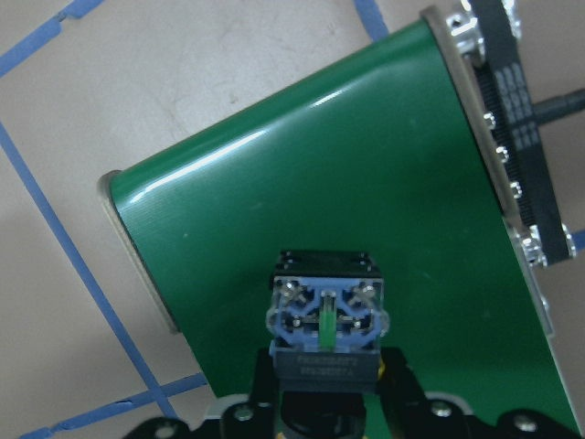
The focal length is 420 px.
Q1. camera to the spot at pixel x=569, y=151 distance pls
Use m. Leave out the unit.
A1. 0.215

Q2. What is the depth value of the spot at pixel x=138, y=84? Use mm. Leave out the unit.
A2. 252

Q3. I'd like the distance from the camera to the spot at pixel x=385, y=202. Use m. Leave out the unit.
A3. 0.168

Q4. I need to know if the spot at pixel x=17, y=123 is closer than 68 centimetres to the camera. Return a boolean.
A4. True

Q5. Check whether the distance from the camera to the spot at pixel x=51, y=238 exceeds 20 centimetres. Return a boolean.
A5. True

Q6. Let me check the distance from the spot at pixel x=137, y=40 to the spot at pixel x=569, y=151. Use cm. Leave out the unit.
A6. 24.2

